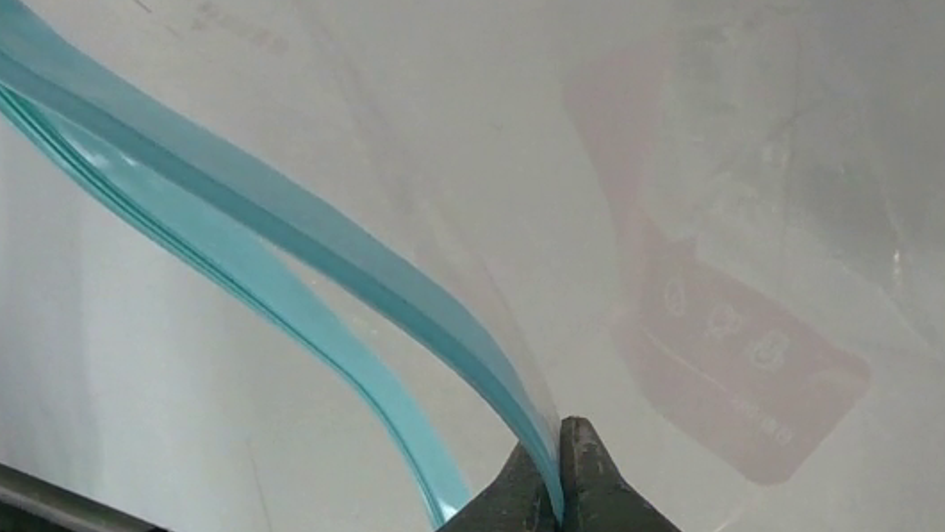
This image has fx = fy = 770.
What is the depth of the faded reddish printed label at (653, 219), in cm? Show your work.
Real size ~ 17.1 cm
Edges: (568, 86), (805, 459)
Size in the image = sqrt((805 - 568)**2 + (459 - 86)**2) = 442 px
Depth = focal length * real size / size in the image = 770 * 17.1 / 442 = 29.8 cm
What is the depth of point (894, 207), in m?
0.26
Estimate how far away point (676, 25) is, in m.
0.28
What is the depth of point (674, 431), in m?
0.31
